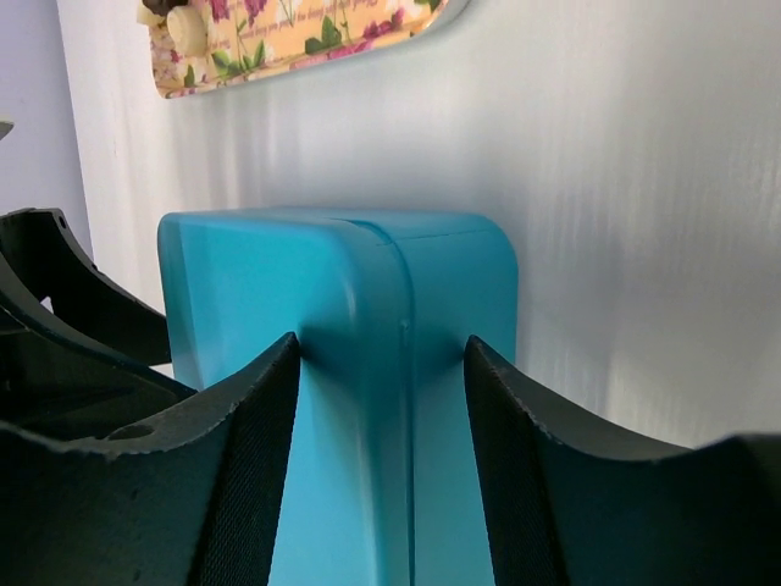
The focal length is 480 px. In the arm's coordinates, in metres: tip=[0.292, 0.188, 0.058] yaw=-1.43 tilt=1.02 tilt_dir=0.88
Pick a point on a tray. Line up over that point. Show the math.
Tray: pixel (261, 39)
Going straight down, the gripper lands at: (383, 350)
Offset right in the image: about -0.150 m
Offset up in the image: about 0.131 m
Image right, in the arm's axes = (cos(yaw), sin(yaw)) = (cos(-1.43), sin(-1.43)) = (0.140, -0.990)
Image up, in the arm's axes = (-sin(yaw), cos(yaw)) = (0.990, 0.140)
Move = offset right * image right + offset up * image up = -0.150 * (0.140, -0.990) + 0.131 * (0.990, 0.140) = (0.109, 0.167) m
Target = tip + move = (0.292, 0.188) + (0.109, 0.167) = (0.401, 0.355) m
Length of the move = sqrt(0.109^2 + 0.167^2) = 0.199 m
Lined up before moving (within 0.02 m)? 0.199 >= 0.02, so no
